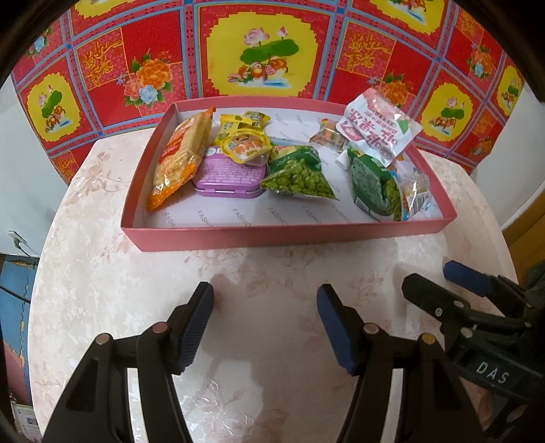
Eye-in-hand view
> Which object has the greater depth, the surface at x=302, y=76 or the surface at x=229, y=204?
the surface at x=302, y=76
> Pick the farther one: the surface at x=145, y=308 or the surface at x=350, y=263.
the surface at x=350, y=263
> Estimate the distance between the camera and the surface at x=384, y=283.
135mm
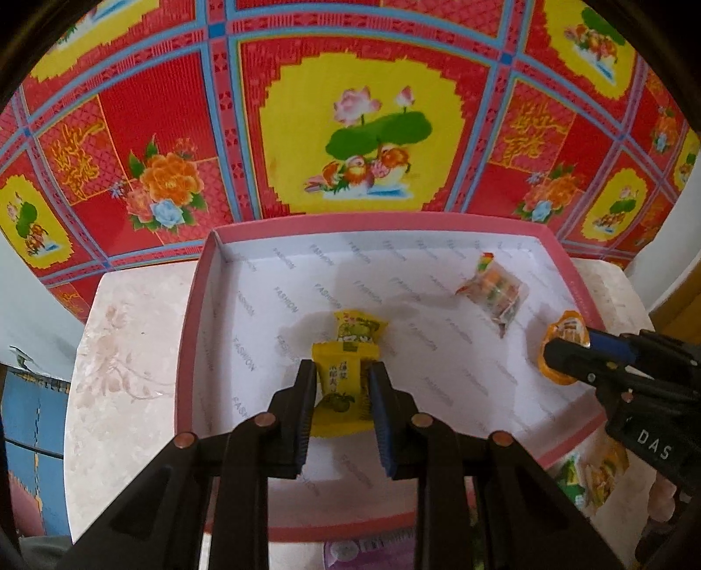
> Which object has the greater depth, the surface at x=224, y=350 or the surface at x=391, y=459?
the surface at x=224, y=350
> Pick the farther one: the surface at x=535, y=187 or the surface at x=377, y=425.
the surface at x=535, y=187
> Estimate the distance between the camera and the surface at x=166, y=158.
115mm
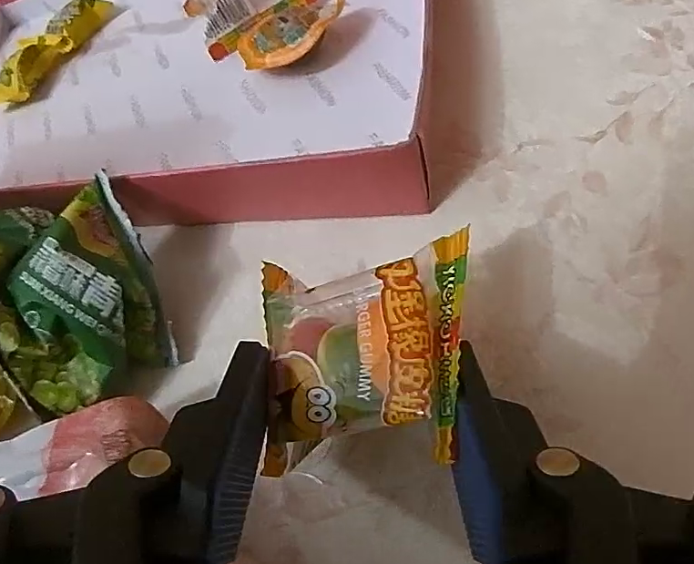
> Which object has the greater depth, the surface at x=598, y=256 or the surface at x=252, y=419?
the surface at x=598, y=256
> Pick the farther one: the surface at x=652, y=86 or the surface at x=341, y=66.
the surface at x=341, y=66
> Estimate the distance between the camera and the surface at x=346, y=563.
122mm
